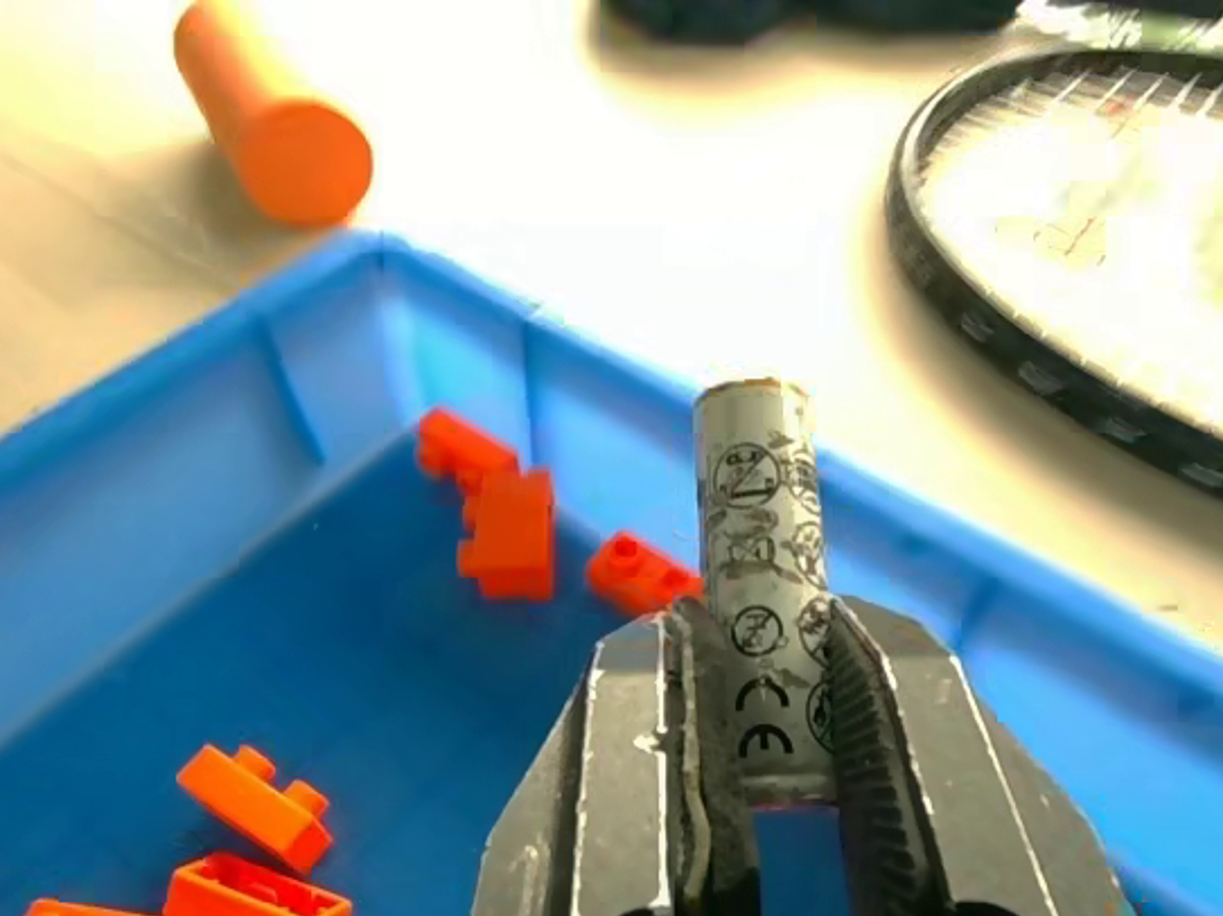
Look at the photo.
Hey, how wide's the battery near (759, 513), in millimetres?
Around 14 mm, I'd say.
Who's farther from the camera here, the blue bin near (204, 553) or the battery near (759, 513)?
The blue bin, by depth.
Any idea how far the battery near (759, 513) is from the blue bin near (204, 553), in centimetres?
roughly 16.9 cm
